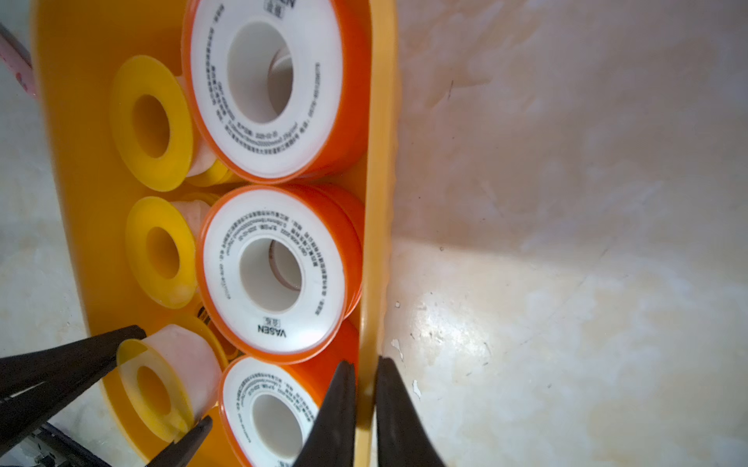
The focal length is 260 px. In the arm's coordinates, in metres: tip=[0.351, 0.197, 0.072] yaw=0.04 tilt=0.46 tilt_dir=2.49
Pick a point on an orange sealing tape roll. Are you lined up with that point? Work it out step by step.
Orange sealing tape roll: pixel (271, 397)
Going straight down, the gripper lands at: (367, 377)
Offset right in the picture ≈ -0.055 m
Offset up in the picture ≈ -0.035 m
Picture right, in the arm's axes = (cos(yaw), sin(yaw)) = (cos(0.04), sin(0.04)) = (0.999, 0.040)
Picture up, in the arm's axes = (-sin(yaw), cos(yaw)) = (-0.040, 0.999)
Move = offset right × picture right + offset up × picture up = -0.055 × (0.999, 0.040) + (-0.035) × (-0.040, 0.999) = (-0.054, -0.037) m
New position = tip + move = (0.351, 0.197) + (-0.054, -0.037) = (0.297, 0.160) m
Distance to move = √((-0.054)² + (-0.037)²) = 0.065 m
Lined up (within 0.02 m)? 0.065 ≥ 0.02, so no
